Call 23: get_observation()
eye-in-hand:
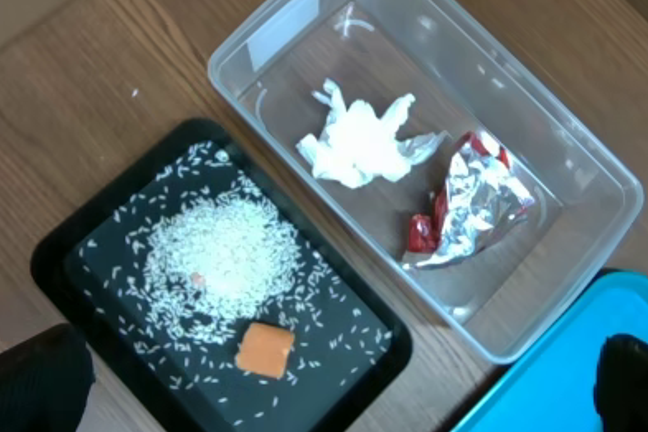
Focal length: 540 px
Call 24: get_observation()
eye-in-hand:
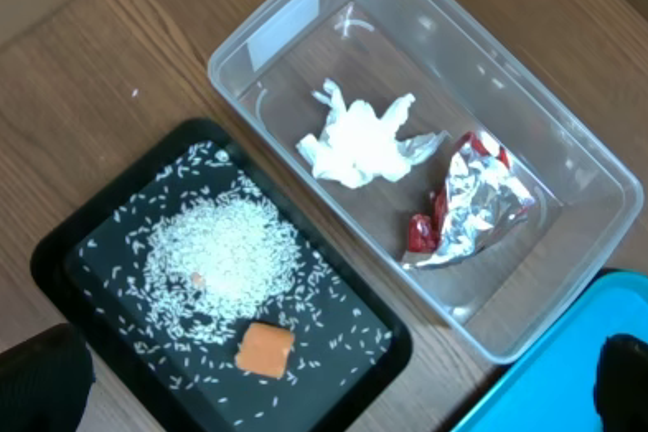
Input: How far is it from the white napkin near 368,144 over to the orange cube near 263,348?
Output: About 18.9 cm.
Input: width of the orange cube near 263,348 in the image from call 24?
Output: 3.9 cm
